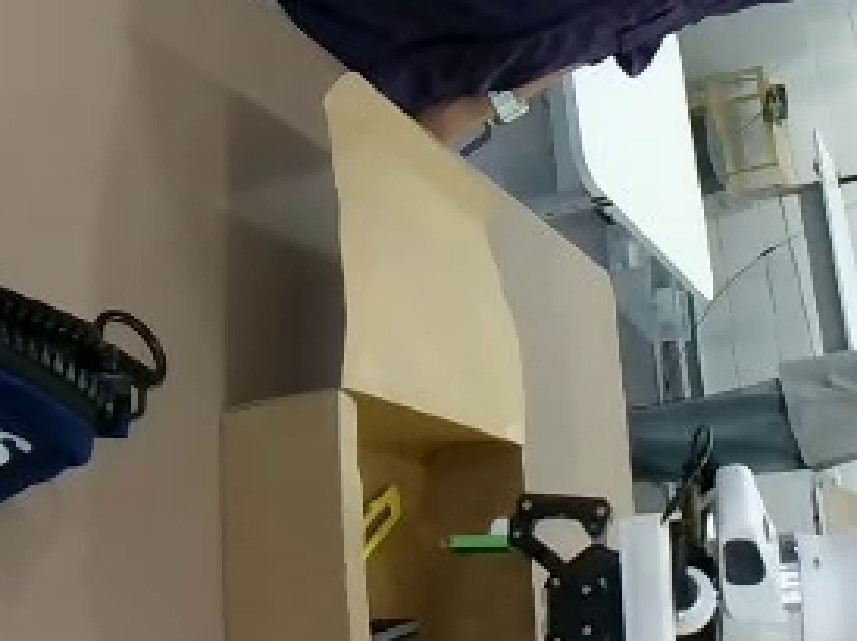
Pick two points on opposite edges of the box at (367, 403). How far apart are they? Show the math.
Real size: about 35.6 cm
Edge pixels: (347, 82), (381, 616)
Apparent size = sqrt((381 - 347)^2 + (616 - 82)^2) = 535 px
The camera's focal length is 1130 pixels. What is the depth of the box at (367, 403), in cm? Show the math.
Depth = focal length * real size / apparent size = 1130 * 35.6 / 535 = 75.2 cm
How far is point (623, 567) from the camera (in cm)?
61.6
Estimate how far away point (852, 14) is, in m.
4.578
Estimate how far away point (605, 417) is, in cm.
121.7
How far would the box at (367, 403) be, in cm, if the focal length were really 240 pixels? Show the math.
Depth = focal length * real size / apparent size = 240 * 35.6 / 535 = 16.0 cm
